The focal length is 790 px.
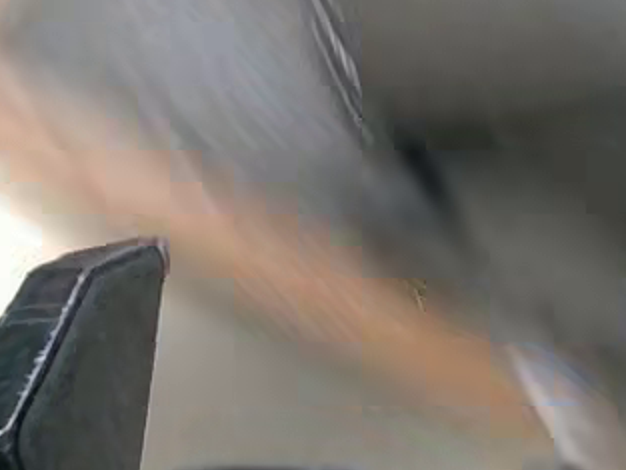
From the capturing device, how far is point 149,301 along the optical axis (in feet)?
0.33

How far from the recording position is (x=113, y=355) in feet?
0.27

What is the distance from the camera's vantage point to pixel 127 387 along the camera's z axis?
3.49 inches

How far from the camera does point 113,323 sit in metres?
0.08
